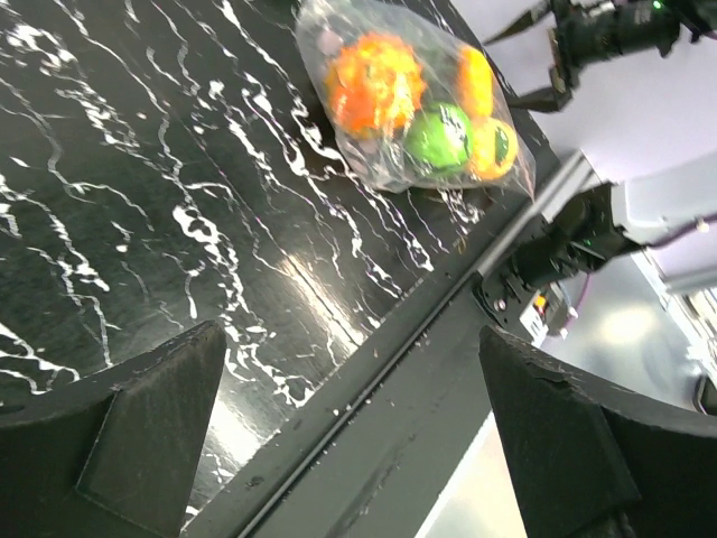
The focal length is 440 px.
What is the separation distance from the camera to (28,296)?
1.011ft

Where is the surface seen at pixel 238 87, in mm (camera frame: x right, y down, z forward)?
(-125, -189, 444)

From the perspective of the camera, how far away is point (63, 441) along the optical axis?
0.066 m

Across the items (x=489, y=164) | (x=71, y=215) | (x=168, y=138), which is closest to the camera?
(x=71, y=215)

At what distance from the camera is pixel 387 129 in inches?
17.12

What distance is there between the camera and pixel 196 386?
4.75 inches

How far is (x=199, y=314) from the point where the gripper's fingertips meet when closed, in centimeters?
25.3

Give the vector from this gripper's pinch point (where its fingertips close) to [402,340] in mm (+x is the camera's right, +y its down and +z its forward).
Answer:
(47, 52, 314)

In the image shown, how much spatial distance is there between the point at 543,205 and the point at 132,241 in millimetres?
559

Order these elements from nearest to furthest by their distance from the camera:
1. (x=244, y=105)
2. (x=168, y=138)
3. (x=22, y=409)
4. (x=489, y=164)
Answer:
(x=22, y=409), (x=168, y=138), (x=244, y=105), (x=489, y=164)

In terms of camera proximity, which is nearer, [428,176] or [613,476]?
[613,476]

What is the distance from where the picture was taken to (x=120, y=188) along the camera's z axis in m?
0.359

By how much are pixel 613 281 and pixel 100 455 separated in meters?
0.760

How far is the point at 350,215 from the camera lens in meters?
0.471

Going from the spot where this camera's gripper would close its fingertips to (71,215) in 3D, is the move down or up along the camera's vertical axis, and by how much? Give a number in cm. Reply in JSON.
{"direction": "up", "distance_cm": 6.4}

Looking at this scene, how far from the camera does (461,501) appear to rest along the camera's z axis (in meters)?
0.436

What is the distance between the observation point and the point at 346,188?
47.8 centimetres

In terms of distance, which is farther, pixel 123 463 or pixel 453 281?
pixel 453 281

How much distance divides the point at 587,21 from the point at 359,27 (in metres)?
0.298

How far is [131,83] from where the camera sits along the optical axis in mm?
389

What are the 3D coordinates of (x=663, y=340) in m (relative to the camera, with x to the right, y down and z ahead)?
(0.503, 0.111, 0.715)

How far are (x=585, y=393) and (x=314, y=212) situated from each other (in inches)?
15.07

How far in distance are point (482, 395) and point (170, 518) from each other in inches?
16.90

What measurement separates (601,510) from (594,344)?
0.619m

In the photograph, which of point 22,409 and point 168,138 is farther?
point 168,138

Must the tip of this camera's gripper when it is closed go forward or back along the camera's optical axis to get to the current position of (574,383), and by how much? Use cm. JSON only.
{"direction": "back", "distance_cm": 5.7}

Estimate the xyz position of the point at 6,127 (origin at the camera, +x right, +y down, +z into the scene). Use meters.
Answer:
(-0.271, -0.112, 0.331)
